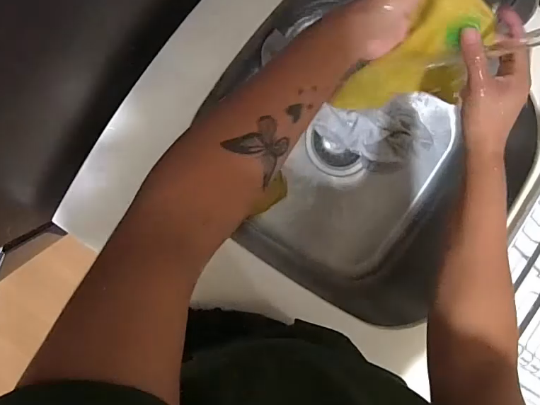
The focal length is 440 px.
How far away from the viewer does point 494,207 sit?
0.356 m

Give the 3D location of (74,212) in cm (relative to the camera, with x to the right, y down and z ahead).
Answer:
(-20.7, 0.7, 42.8)

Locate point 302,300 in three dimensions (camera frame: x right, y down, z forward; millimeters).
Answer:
(35, 108, 472)

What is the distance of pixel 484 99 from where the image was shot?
1.108ft

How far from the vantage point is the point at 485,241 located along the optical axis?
353mm

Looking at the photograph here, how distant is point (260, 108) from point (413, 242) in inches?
17.78

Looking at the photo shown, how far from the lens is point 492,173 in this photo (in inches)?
14.02

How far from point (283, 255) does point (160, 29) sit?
0.361 metres

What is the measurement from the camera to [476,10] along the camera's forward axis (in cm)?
31.0

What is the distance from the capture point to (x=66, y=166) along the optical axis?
41.2 cm

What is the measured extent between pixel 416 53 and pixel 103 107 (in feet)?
1.007

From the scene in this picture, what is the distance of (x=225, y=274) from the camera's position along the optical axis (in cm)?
45.2

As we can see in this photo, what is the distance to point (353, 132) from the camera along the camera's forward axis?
64.2 cm

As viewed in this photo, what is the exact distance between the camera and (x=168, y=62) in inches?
16.54

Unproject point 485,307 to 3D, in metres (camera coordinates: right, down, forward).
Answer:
(0.187, 0.090, 0.338)
